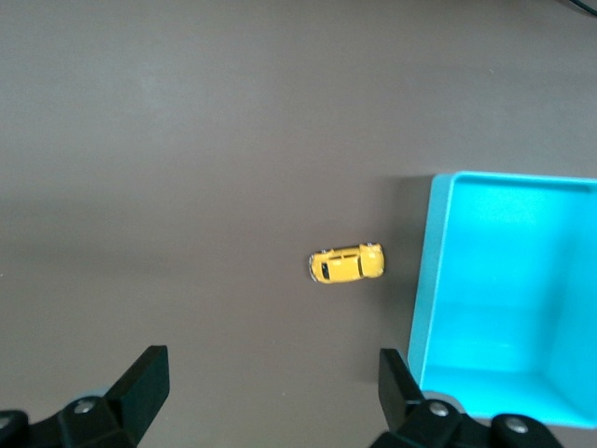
[request] Want the turquoise bin near (429, 280) closer to the image centre? Push it from which side, right or left?
[reply] right
[request] Is the gripper's left side, from the camera's view, the side facing the yellow beetle car?
[reply] no
